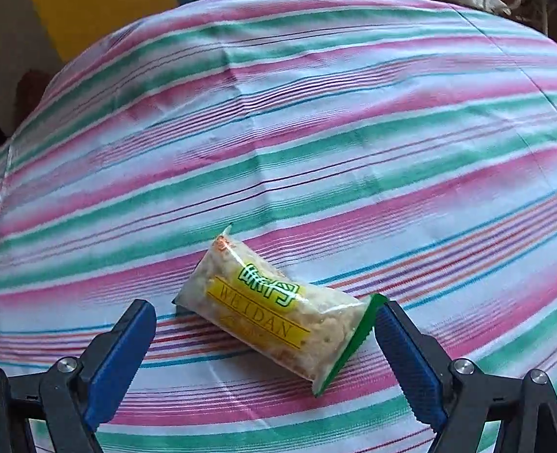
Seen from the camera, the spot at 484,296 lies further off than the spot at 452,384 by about 8.2 cm.
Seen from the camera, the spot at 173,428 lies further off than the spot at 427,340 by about 5.6 cm.
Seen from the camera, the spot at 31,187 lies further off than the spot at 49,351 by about 8.9 cm.
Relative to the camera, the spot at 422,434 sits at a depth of 11.9 cm.
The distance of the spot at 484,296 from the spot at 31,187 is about 43.4 cm.
